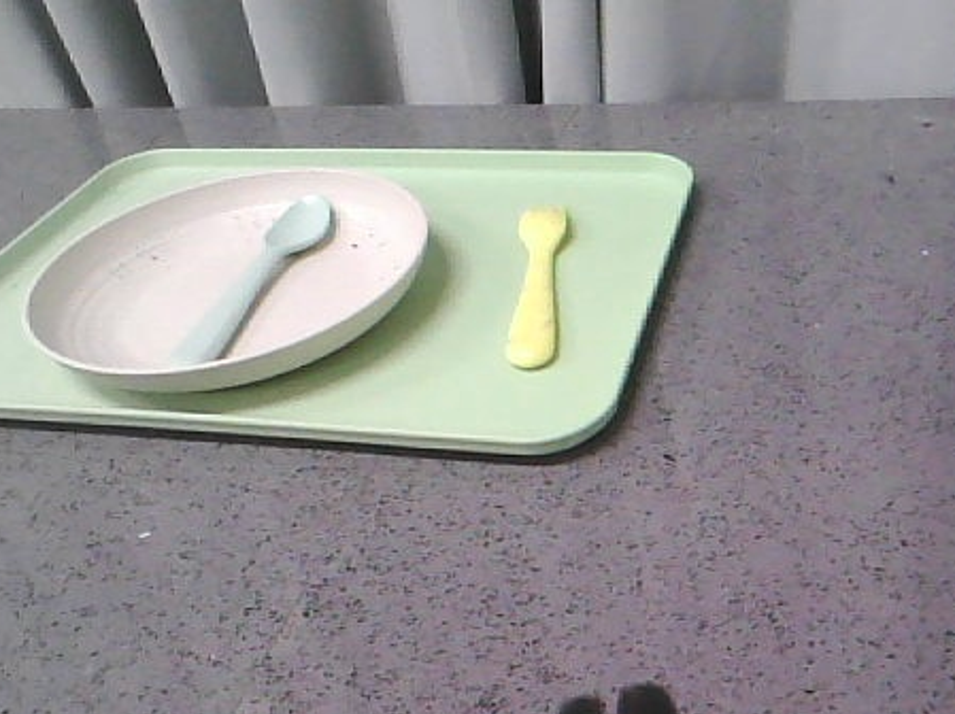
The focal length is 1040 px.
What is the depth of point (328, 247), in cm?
56.9
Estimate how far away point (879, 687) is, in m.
0.330
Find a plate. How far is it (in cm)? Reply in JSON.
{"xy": [132, 285], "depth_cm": 55.3}
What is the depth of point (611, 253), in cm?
54.6
